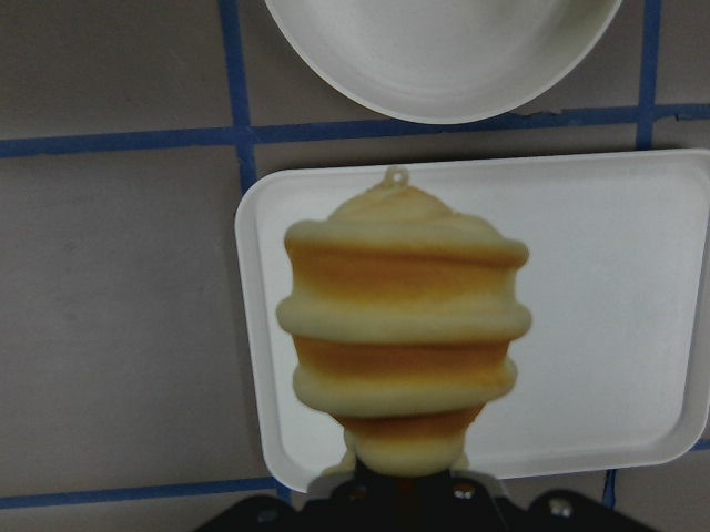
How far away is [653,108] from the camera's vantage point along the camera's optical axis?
30.5 cm

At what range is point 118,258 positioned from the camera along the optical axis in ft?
1.03

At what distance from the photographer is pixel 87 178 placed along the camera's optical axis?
0.30 metres

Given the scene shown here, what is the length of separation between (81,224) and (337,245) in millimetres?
257

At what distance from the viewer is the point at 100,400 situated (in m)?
0.34

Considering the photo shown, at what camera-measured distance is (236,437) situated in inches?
13.89

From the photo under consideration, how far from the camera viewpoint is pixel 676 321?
34.3cm

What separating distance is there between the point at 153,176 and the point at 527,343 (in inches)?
10.10

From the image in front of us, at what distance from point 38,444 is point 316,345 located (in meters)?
0.33

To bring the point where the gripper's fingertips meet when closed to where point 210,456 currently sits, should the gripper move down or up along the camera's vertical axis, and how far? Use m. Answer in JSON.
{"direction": "down", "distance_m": 0.074}

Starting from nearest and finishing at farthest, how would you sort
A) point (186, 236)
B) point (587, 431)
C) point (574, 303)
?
1. point (186, 236)
2. point (574, 303)
3. point (587, 431)

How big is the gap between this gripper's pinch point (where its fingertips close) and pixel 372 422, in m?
0.05

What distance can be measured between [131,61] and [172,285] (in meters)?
0.13

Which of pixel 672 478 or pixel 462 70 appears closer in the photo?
pixel 462 70

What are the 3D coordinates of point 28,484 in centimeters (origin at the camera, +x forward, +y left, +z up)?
(35.5, 22.8, -15.2)

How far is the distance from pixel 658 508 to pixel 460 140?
1.040 ft

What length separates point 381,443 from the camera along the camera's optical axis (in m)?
0.12

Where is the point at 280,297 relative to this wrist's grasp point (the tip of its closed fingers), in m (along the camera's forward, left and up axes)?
(0.165, 0.060, 0.038)

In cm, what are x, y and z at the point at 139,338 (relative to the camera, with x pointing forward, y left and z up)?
(32.9, 13.9, -4.6)

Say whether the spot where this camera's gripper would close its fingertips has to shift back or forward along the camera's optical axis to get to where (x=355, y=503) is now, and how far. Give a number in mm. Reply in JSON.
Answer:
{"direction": "back", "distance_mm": 50}

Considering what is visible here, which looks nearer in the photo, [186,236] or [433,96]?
[433,96]

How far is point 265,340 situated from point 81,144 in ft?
0.52

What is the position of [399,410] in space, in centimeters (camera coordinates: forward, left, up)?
(10.9, -0.9, -3.1)

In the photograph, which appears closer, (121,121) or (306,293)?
(306,293)

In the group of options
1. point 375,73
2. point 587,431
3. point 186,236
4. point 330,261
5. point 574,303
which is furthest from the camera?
point 587,431

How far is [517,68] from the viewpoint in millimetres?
285

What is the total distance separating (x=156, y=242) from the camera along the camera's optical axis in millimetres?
313
